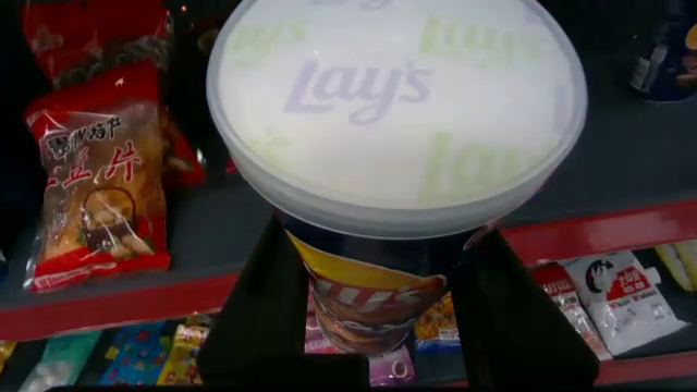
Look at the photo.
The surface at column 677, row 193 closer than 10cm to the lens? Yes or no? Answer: No
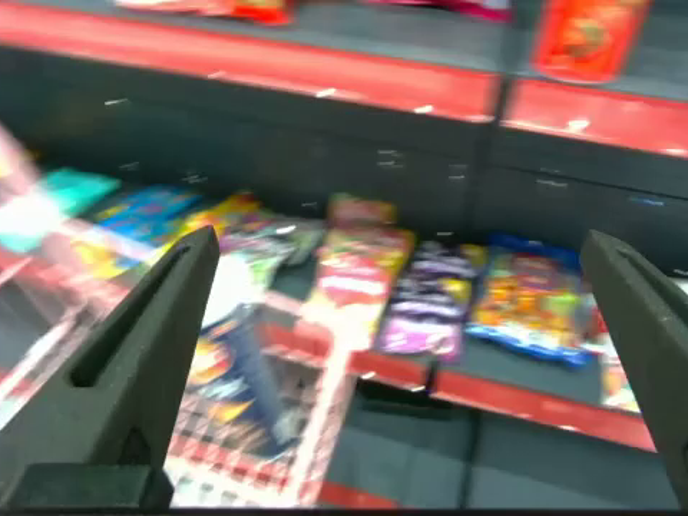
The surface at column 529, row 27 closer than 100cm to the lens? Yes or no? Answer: Yes
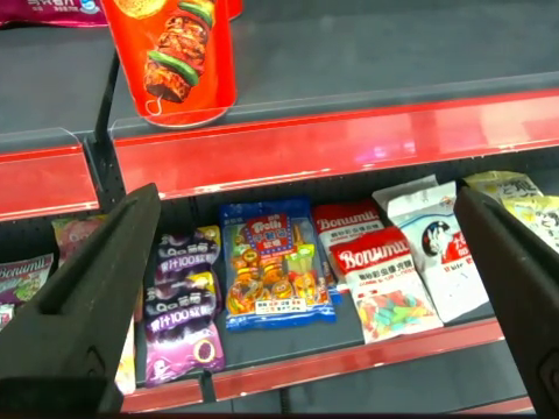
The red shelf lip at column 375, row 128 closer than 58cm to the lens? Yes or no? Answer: Yes
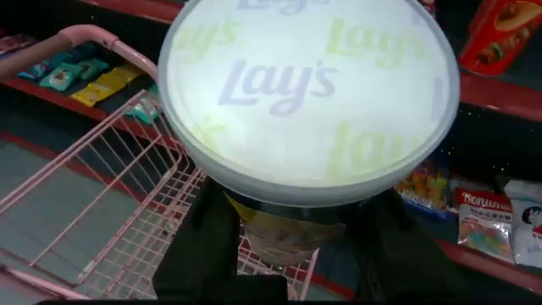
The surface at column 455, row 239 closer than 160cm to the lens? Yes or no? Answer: Yes
